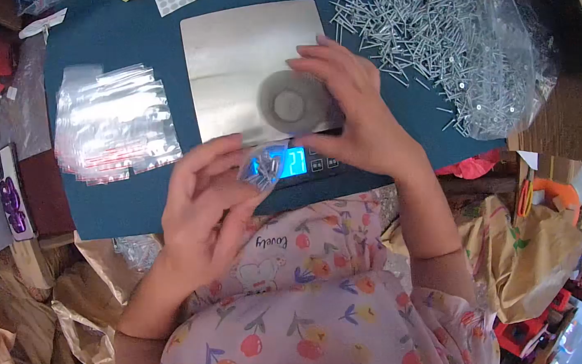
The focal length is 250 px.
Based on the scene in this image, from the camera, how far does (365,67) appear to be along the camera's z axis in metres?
0.225

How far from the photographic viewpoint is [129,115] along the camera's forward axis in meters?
0.256

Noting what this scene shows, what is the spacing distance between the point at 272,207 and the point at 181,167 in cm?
20.3

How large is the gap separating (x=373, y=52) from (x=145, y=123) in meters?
0.312

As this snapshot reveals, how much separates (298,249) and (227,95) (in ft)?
0.691

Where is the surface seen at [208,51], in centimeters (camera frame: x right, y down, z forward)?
(-8.6, -13.9, 23.4)

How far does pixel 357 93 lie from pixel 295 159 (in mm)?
117

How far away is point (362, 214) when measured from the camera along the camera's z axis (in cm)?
38.9

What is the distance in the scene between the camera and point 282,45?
0.250 metres

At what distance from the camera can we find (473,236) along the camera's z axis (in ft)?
1.834

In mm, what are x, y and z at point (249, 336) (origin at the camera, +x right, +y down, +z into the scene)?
(-33, 141, 197)

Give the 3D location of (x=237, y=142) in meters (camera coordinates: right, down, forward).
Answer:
(-0.040, -0.030, 0.184)

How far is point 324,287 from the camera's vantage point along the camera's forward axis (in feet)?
0.840

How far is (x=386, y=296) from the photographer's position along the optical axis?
0.242 meters

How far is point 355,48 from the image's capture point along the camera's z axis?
0.977 ft

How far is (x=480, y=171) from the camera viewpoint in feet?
1.865
